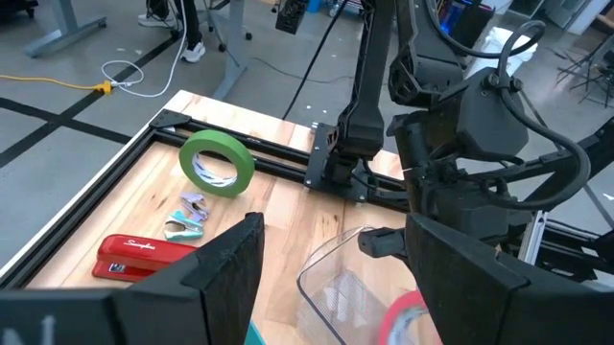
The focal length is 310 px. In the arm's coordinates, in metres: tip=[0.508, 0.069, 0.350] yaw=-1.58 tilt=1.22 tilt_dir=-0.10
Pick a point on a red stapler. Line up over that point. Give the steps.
Red stapler: at (132, 255)
Going straight down, the gripper lands: below the image
Error right in the image ≈ -0.169 m
Error up in the image ≈ 0.154 m
Image right, in the arm's axes = (cos(yaw), sin(yaw)) = (cos(-1.58), sin(-1.58)) = (-0.009, -1.000)
Image up, in the arm's axes = (-sin(yaw), cos(yaw)) = (1.000, -0.009)
Move = error right × image right + error up × image up = -0.169 × (-0.009, -1.000) + 0.154 × (1.000, -0.009) = (0.156, 0.168) m
Target = tip + move = (0.508, 0.069) + (0.156, 0.168) = (0.664, 0.237) m
Distance to move = √(0.156² + 0.168²) = 0.229 m
Lined up before moving (within 0.02 m)? 0.229 ≥ 0.02, so no
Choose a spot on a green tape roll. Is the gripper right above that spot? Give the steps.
Green tape roll: at (209, 140)
Going straight down, the gripper lands: below the image
Error right in the image ≈ -0.118 m
Error up in the image ≈ 0.321 m
Image right, in the arm's axes = (cos(yaw), sin(yaw)) = (cos(-1.58), sin(-1.58)) = (-0.009, -1.000)
Image up, in the arm's axes = (-sin(yaw), cos(yaw)) = (1.000, -0.009)
Move = error right × image right + error up × image up = -0.118 × (-0.009, -1.000) + 0.321 × (1.000, -0.009) = (0.322, 0.115) m
Target = tip + move = (0.508, 0.069) + (0.322, 0.115) = (0.830, 0.184) m
Distance to move = √(0.322² + 0.115²) = 0.342 m
Lined up (within 0.02 m)? 0.342 ≥ 0.02, so no
